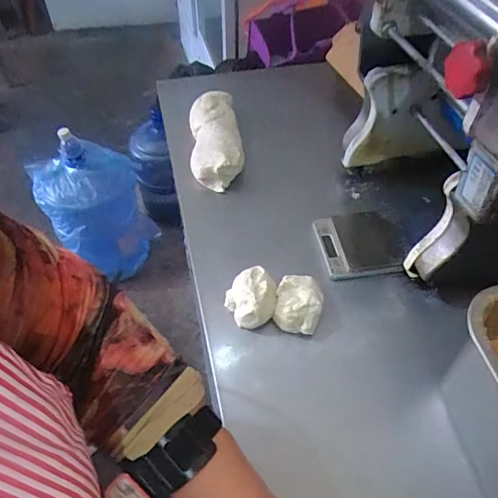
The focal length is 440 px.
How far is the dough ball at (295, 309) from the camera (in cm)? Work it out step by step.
Edges: (298, 275), (298, 334)
Actual size ≈ 7.5 cm
Size in the image = 334 - 275 = 59 px
Distance = focal length × actual size / size in the image = 440 × 7.5 / 59 = 55.9 cm
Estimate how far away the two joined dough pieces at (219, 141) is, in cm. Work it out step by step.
Edges: (215, 90), (217, 193)
Actual size ≈ 17.5 cm
Size in the image = √((217 - 215)² + (193 - 90)²) = 103 px
Distance = focal length × actual size / size in the image = 440 × 17.5 / 103 = 74.8 cm
